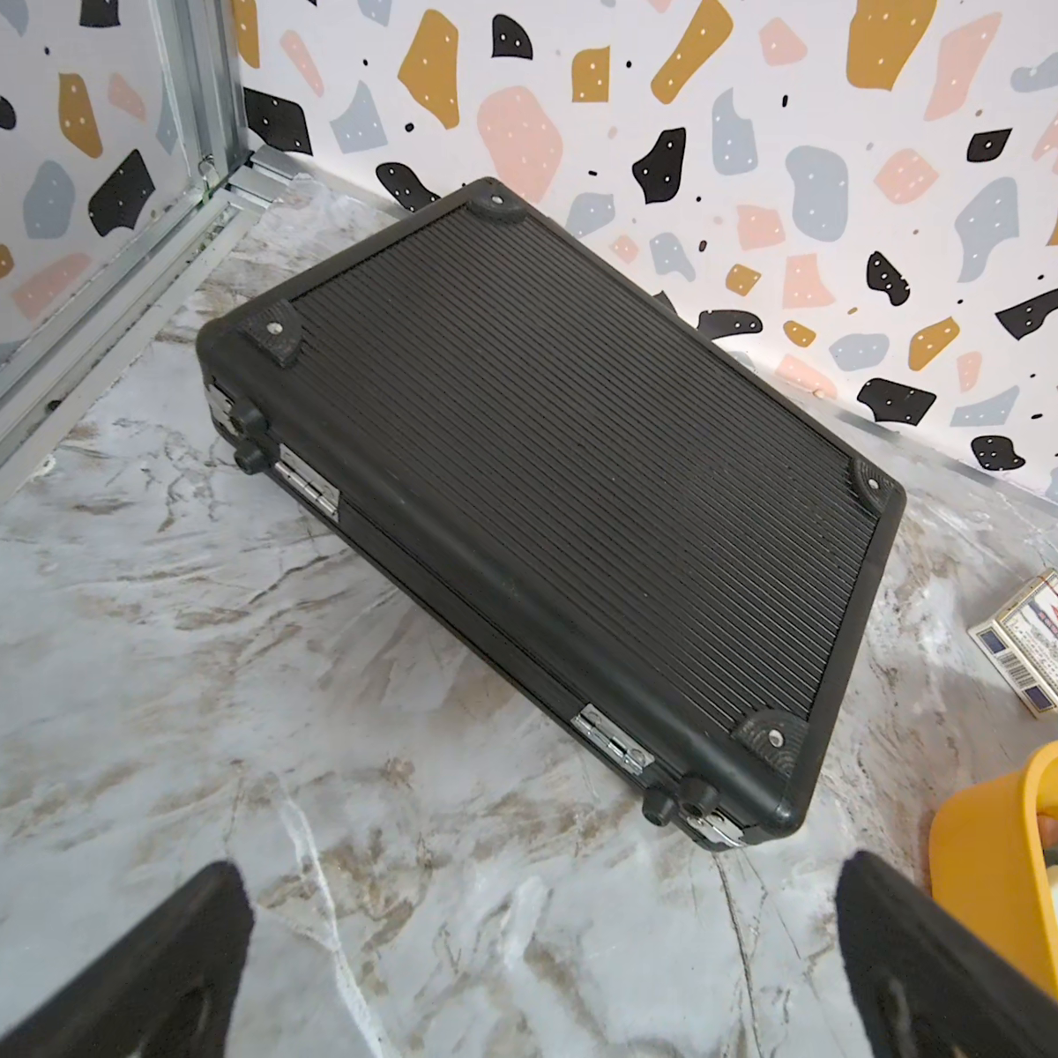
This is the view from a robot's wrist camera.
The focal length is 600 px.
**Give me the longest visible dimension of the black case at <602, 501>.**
28.8 centimetres

